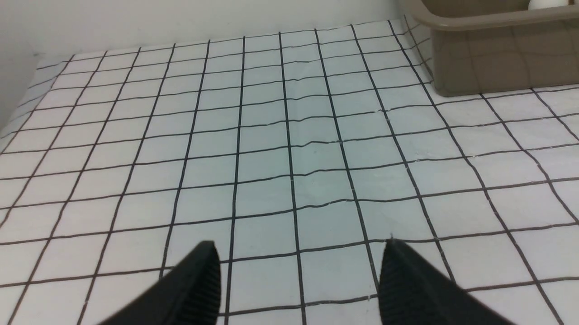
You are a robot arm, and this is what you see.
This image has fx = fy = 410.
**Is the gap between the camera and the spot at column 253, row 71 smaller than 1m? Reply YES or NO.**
YES

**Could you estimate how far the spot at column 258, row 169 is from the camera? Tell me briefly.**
Maybe 0.347m.

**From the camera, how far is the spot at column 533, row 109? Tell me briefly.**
The camera is 0.366m from the spot at column 533, row 109.

